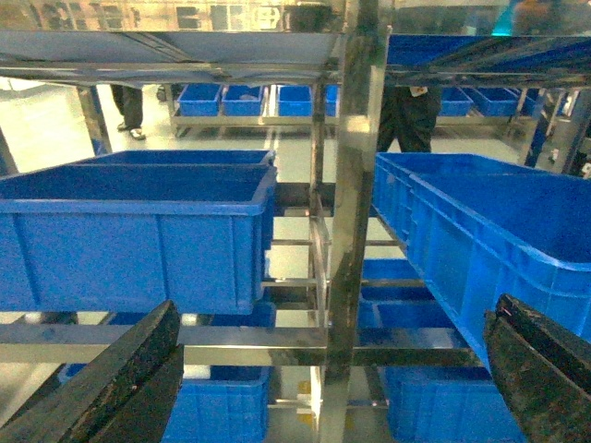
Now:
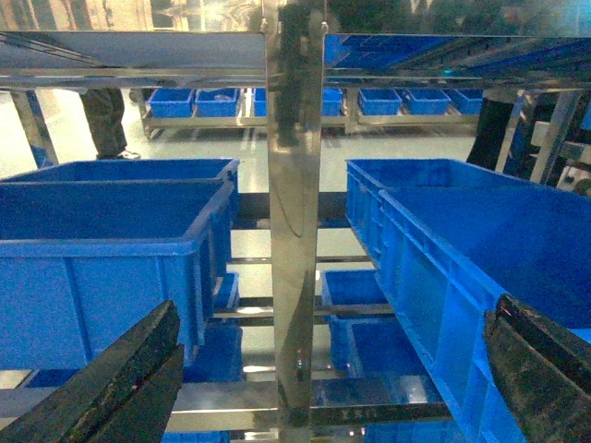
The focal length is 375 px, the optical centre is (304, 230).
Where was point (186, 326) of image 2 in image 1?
[249, 276]
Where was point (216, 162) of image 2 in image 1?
[254, 153]
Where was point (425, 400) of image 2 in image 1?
[451, 346]
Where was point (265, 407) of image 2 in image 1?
[314, 346]
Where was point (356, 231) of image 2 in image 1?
[384, 218]
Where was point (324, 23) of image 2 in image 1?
[389, 26]
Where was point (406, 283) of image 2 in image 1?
[434, 253]
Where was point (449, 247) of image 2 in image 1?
[475, 213]
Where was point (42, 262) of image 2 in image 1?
[137, 219]
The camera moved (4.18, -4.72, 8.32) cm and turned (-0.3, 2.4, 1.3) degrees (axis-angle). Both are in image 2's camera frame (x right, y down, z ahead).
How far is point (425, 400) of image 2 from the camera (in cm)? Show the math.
In image 1: (451, 346)
Lens distortion: small
Without the rotation = (451, 346) rotated by (0.3, -2.4, -1.3) degrees = (435, 339)
Disparity in y = 339 - 400 = -61 px
Pixels from centre = 339 - 230 = 109 px
Depth = (focal length * move down - pixels from centre * move ahead) / disparity = (375 * (-4.72) - 109 * 8.32) / (-61) = (-1770 - 906.88) / (-61) = -2676.88 / (-61) = 43.9 cm
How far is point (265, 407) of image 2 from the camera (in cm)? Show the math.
In image 1: (314, 346)
Lens distortion: small
Without the rotation = (314, 346) rotated by (0.3, -2.4, -1.3) degrees = (301, 344)
Disparity in y = 344 - 407 = -63 px
Pixels from centre = 344 - 230 = 114 px
Depth = (focal length * move down - pixels from centre * move ahead) / disparity = (375 * (-4.72) - 114 * 8.32) / (-63) = (-1770 - 948.48) / (-63) = -2718.48 / (-63) = 43.2 cm
